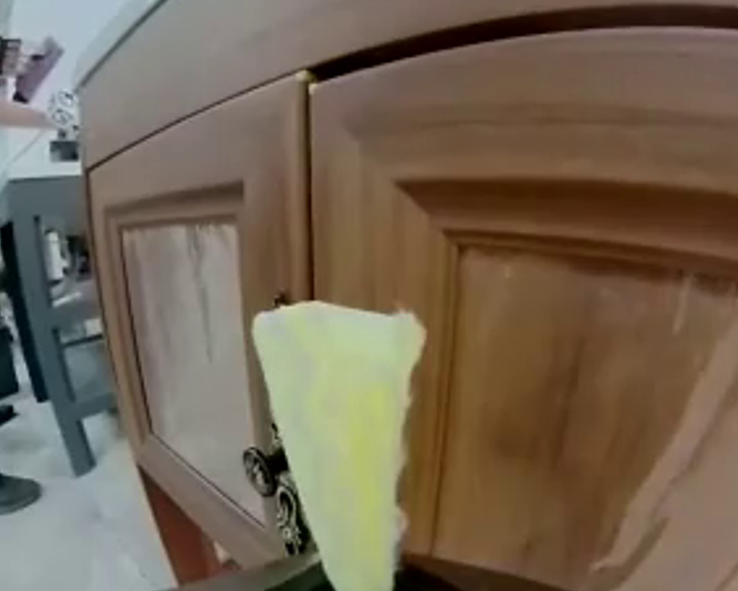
Input: How far off is the handles located at (276, 466) from the point at (529, 273)? Measure in cm. Say it as you would aloud.
Output: Twelve centimetres
Input: how far is it the point at (728, 281) to the point at (566, 205)
Measure in cm. Say it as you would aloud.
Output: Four centimetres
Input: For this image, is the handles located at (276, 466) less than 27 centimetres away from the camera?
Output: Yes
